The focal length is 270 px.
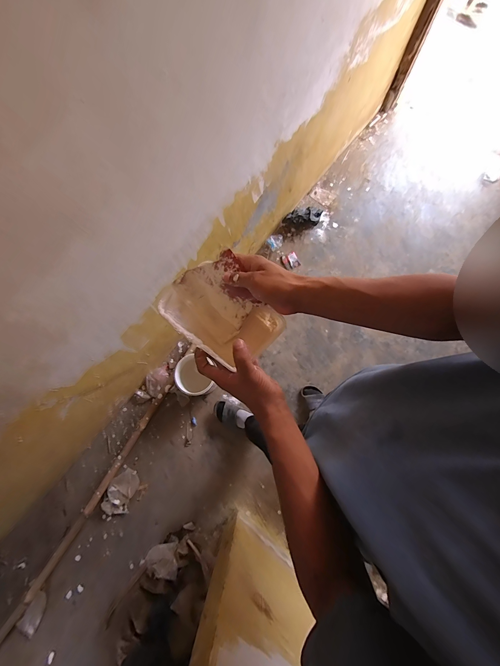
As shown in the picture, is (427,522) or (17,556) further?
(17,556)

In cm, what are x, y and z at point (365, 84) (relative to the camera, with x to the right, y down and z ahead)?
(52.3, -113.1, 123.6)

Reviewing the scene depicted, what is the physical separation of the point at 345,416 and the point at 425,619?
29.9 cm

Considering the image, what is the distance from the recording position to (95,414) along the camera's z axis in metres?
1.27

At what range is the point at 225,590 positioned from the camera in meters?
0.75

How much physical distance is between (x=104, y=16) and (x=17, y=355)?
2.166ft

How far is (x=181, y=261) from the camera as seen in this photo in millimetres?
938

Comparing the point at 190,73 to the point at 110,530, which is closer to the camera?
the point at 190,73

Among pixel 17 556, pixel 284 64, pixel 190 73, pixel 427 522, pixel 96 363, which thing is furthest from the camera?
pixel 17 556

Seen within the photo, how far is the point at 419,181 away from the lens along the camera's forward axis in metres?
1.58

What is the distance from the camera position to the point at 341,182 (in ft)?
5.07

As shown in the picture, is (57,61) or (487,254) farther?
(487,254)

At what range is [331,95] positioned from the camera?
103.0cm

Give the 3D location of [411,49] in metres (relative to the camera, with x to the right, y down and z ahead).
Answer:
(0.784, -1.381, 1.323)

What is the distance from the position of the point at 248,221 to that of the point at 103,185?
0.71 meters

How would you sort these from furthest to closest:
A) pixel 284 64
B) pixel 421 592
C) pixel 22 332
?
pixel 284 64 → pixel 22 332 → pixel 421 592

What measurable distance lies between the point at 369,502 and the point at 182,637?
1209 millimetres

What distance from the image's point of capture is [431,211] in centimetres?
151.6

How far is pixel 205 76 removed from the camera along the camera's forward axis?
579mm

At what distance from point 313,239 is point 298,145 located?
502 mm

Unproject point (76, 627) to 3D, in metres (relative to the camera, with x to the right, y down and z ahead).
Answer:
(-0.724, 1.227, 1.135)

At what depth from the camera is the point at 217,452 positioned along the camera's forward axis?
125.4 centimetres

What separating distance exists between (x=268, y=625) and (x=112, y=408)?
0.95 metres
